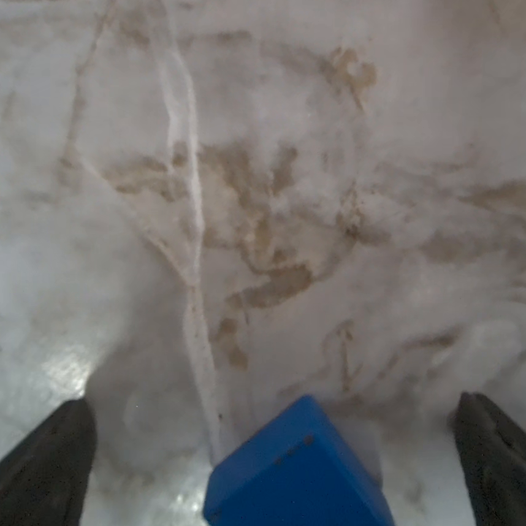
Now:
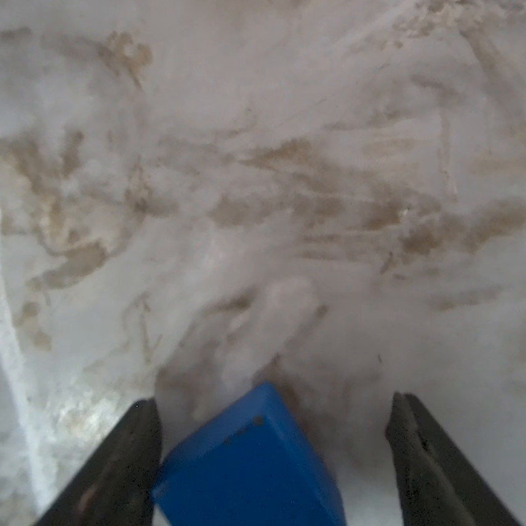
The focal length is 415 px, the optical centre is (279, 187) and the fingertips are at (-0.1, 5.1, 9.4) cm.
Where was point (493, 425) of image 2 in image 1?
out of view
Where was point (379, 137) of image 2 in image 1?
out of view
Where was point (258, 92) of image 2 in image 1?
[483, 127]
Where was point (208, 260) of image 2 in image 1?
[415, 294]
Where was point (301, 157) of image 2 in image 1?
[520, 200]
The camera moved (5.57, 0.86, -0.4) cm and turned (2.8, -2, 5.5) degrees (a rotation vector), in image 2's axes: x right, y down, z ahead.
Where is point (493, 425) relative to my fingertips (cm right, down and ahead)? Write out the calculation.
In image 1: out of view, so can't triangulate
Estimated depth ≈ 9.7 cm
Right of the camera ≈ 5.0 cm
Down from the camera ≈ 5.2 cm
Offset = (right, down, depth) - fingertips = (5.0, 5.2, 9.7) - (-0.1, 5.1, 9.4) = (5.1, 0.1, 0.3) cm
If I closed now, would that point be between the fingertips? no
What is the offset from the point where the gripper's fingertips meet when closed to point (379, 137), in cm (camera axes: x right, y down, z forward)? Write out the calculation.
In image 1: out of view, so can't triangulate
Estimated depth ≈ 10.0 cm
Right of the camera = (x - centre x) × depth / focal length = (379 - 279) × 10.0 / 415 = 2.4 cm
Down from the camera = (y - centre y) × depth / focal length = (137 - 187) × 10.0 / 415 = -1.2 cm
Offset = (right, down, depth) - fingertips = (2.4, -1.2, 10.0) - (-0.1, 5.1, 9.4) = (2.5, -6.3, 0.6) cm
If I closed now, would that point be between the fingertips? no
